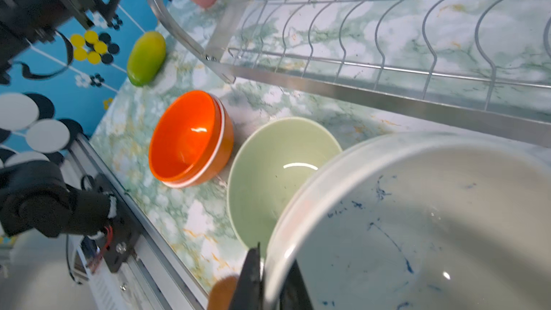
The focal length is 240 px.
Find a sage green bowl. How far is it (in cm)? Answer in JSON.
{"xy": [271, 174], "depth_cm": 26.3}
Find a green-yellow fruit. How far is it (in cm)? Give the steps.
Location: (146, 58)
Endpoints: (133, 85), (159, 33)
Size in the image = √((159 − 133)² + (85 − 33)²) = 58 px
Real size ≈ 11.8 cm
Depth = focal length × real size / size in the image = 240 × 11.8 / 58 = 48.8 cm
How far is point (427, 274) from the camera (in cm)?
11.6
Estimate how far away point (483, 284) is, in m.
0.106
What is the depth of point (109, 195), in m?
0.417
